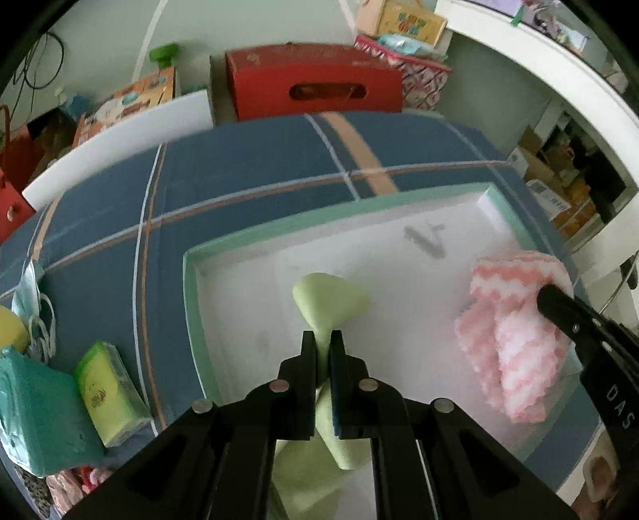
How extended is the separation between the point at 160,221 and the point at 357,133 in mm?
242

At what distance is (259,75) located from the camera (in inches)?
11.39

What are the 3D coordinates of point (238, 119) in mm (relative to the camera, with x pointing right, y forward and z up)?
(-132, 330, 257)

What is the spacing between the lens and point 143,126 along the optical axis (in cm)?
23.5

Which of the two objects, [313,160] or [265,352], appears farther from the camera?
[313,160]

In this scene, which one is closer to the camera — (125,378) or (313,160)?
(125,378)

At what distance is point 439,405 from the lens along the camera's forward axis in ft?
0.199

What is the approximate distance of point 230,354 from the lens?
5.57 inches

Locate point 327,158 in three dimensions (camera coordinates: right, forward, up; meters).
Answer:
(0.010, 0.235, 0.121)

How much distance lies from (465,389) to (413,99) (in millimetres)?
637

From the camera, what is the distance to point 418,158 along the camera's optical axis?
252 mm

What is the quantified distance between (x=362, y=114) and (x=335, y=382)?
13.78 inches

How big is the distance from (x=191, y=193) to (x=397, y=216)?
189 millimetres

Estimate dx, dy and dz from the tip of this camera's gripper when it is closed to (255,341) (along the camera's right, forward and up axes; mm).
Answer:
(-39, 16, -6)

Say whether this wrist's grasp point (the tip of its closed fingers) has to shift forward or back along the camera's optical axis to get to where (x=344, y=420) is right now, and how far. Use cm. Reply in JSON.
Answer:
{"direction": "back", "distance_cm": 6.9}

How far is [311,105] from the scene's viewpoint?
1.166 feet

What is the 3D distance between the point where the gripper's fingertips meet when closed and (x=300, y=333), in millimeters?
24

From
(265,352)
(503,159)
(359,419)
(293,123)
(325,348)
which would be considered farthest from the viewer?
(503,159)

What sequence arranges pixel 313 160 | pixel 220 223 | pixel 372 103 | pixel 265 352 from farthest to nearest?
pixel 372 103, pixel 313 160, pixel 220 223, pixel 265 352

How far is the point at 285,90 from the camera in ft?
1.057

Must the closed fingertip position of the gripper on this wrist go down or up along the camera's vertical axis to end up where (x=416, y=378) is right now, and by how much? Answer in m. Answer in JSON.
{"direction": "down", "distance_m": 0.034}

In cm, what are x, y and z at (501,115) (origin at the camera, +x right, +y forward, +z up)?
(91.8, 77.1, 80.2)

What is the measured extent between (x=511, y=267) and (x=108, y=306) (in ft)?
0.950

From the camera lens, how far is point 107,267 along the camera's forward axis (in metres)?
0.159

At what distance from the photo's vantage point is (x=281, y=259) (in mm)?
172

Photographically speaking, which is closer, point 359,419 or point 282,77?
point 359,419

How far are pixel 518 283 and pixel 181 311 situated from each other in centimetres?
21.8
